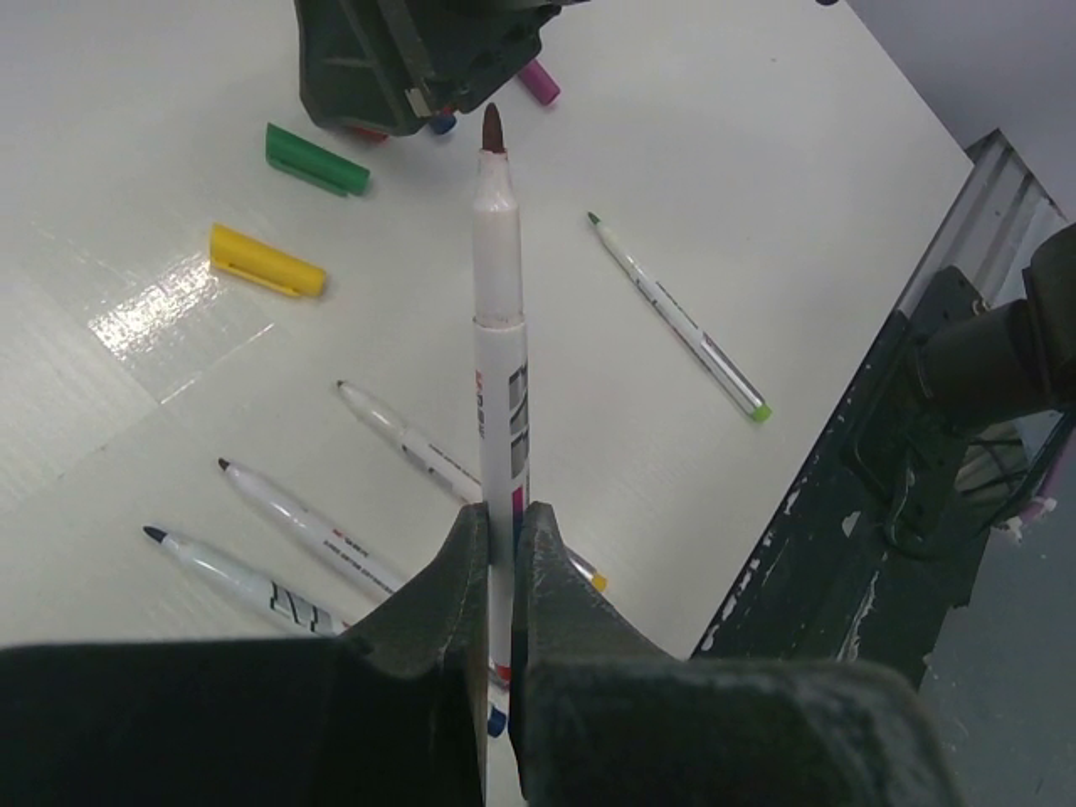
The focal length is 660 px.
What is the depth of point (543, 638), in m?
0.077
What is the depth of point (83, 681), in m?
0.034
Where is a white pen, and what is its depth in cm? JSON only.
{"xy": [498, 337], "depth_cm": 11.8}
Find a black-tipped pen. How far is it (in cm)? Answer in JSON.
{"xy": [227, 572], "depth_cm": 20.8}
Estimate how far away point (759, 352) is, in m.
0.353
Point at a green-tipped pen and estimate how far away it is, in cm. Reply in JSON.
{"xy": [673, 315], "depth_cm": 32.5}
